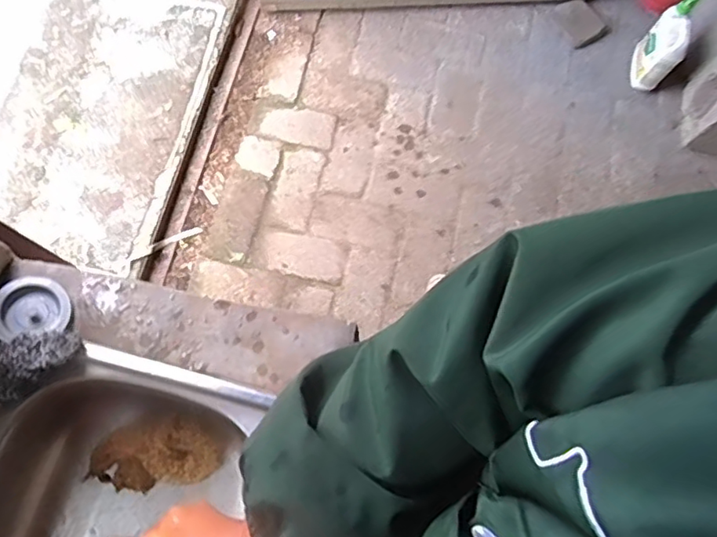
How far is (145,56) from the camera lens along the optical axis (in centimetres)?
150.1

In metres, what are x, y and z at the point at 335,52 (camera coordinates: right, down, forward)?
(-0.067, -0.610, 1.601)

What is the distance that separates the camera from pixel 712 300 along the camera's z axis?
222 millimetres

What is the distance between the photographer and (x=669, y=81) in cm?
160.9

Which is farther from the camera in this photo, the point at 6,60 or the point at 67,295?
the point at 6,60

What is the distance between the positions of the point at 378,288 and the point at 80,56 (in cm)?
102.8

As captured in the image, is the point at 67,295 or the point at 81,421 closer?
the point at 67,295

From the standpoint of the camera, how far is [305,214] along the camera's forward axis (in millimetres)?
1471

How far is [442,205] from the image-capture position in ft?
4.951

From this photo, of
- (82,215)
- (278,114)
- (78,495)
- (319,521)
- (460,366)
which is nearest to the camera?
(460,366)

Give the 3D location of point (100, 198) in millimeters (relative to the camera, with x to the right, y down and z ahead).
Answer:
(-647, -176, 1401)

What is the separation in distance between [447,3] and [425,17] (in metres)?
0.069

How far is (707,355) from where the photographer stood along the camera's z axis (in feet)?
0.715

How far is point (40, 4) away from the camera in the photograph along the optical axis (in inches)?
61.72

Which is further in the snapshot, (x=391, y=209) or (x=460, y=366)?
(x=391, y=209)

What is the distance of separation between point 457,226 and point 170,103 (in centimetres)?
80.2

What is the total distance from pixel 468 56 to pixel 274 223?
2.354 feet

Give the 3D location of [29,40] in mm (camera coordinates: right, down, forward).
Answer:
(-921, -640, 1526)

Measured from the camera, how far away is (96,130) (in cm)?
144.6

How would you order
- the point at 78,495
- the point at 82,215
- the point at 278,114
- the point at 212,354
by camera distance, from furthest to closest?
the point at 278,114 > the point at 82,215 > the point at 78,495 > the point at 212,354

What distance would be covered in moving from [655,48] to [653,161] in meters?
0.286

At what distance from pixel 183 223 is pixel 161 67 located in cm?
43.5

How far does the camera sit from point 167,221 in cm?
141.2
